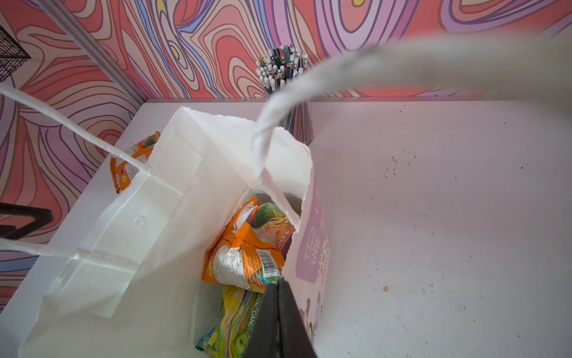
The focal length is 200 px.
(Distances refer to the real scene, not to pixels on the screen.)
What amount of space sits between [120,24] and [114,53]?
0.121 metres

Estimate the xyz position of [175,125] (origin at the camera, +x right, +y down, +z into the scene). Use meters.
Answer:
(-0.101, -0.051, 0.205)

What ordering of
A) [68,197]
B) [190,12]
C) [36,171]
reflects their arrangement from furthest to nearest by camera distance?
[68,197]
[36,171]
[190,12]

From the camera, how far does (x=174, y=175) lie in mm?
216

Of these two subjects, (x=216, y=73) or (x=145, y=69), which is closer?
(x=216, y=73)

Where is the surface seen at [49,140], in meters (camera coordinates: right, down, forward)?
(-0.625, -0.099, 0.556)

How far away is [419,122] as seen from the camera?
0.428 metres

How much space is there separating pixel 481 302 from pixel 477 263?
4.9 centimetres

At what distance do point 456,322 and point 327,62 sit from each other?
49.4cm

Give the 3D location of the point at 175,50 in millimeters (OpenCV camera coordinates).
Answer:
(-280, -338, 568)

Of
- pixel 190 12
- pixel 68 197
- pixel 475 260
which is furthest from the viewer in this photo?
pixel 68 197

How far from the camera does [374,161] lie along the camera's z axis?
0.409m

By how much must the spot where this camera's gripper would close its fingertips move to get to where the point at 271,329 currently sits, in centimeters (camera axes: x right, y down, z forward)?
(0.0, -0.4, -2.9)

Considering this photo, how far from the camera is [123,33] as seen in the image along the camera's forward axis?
0.566m

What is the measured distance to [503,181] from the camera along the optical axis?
1.110ft

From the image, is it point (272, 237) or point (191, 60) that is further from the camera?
point (191, 60)

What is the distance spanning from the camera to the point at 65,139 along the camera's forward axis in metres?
0.586

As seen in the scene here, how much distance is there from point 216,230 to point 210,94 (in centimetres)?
51.1

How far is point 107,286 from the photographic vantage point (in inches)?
6.99

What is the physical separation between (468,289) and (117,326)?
0.437 meters

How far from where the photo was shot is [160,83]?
68.7 centimetres

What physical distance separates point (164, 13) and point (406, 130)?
0.622 meters

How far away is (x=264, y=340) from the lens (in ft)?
0.201

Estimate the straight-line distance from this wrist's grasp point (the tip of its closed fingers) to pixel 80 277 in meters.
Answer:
0.168

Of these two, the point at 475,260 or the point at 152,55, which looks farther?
the point at 152,55

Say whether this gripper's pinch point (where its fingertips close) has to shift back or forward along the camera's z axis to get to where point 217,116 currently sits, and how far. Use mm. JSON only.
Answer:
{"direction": "forward", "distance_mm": 110}

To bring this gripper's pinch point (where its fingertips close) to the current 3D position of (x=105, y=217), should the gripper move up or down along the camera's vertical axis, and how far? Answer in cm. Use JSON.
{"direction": "up", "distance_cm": 2.0}
